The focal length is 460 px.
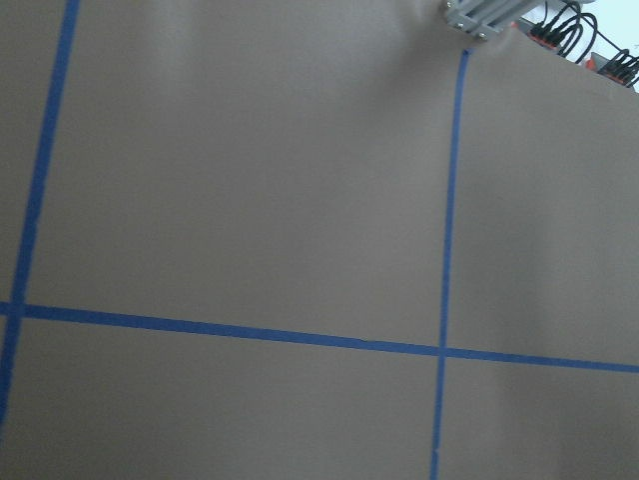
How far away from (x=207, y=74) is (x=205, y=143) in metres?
0.064

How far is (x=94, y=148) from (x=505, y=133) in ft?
1.499

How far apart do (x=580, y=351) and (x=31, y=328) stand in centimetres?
60.8

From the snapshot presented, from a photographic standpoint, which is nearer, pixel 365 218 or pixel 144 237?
pixel 144 237

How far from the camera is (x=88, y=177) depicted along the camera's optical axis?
38.0 cm

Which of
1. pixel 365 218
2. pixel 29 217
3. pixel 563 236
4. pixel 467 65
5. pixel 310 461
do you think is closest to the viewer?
pixel 29 217

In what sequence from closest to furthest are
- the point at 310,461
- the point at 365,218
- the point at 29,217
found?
the point at 29,217, the point at 310,461, the point at 365,218

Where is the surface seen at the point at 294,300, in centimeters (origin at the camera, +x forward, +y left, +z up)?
(44.3, 2.5, -5.5)

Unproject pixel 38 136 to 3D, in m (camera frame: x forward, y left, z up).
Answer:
(0.368, 0.223, 0.084)

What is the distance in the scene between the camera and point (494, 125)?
1.845 ft

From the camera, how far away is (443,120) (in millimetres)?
532

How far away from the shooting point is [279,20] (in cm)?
45.8

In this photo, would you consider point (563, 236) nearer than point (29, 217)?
No

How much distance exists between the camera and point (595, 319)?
1.999 feet

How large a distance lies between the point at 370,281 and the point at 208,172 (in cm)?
19.4

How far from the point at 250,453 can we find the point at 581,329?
445mm

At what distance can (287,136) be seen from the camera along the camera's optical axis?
45.3 cm

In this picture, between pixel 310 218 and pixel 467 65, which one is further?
pixel 467 65

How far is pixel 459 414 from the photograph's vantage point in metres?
0.510

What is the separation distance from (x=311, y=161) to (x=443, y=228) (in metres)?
0.172

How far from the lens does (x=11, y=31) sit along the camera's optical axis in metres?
0.364

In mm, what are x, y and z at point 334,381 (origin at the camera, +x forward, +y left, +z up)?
(454, -15, -135)

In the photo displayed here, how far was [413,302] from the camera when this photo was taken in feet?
1.631
